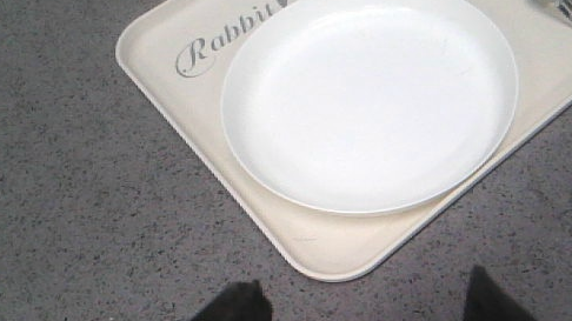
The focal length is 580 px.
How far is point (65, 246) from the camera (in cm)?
34.6
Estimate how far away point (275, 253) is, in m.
0.327
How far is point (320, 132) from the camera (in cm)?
36.3
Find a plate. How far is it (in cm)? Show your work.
Location: (368, 97)
Edge pixels: (221, 98), (516, 98)
Span in the image = 516 - 221 = 295 px
Physical span ≈ 18.2 cm
Distance from the camera = focal length * physical span / span in the image = 580 * 18.2 / 295 = 35.8 cm
